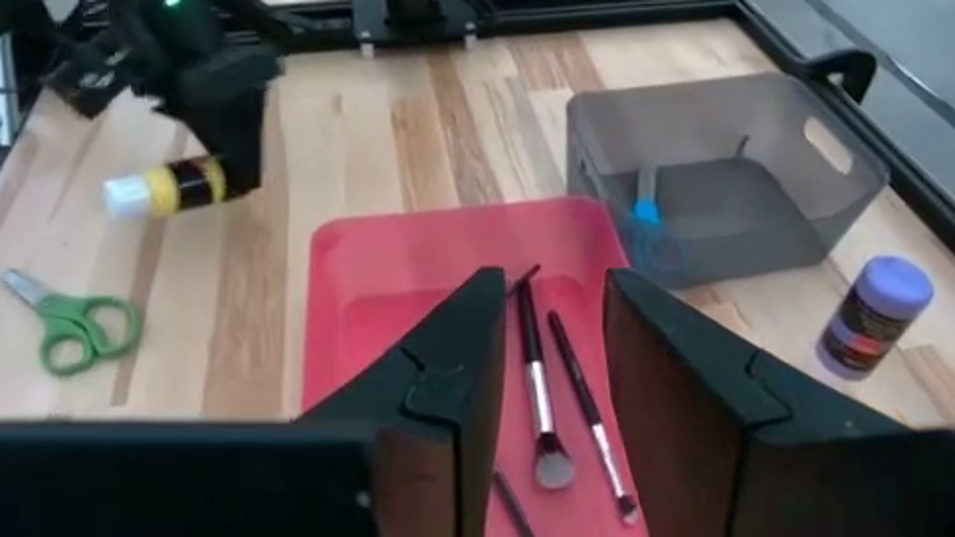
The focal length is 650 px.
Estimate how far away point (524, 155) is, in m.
0.56
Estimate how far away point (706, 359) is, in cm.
7.1
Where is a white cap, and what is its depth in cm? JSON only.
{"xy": [127, 193], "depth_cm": 40.6}
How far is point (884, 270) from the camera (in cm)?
34.0
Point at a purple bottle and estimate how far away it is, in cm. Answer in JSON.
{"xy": [888, 298], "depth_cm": 33.3}
